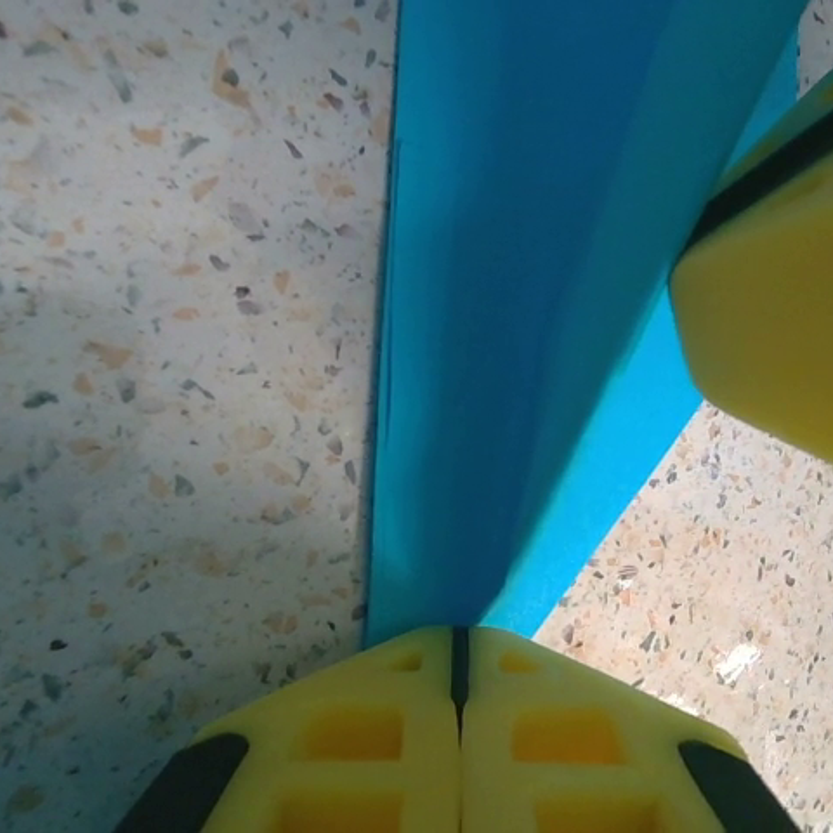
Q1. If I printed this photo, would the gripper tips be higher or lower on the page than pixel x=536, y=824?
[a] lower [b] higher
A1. [b] higher

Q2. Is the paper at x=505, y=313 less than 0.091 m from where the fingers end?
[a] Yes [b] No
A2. [a] Yes

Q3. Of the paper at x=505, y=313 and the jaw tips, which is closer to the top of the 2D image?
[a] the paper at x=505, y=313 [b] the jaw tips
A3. [a] the paper at x=505, y=313

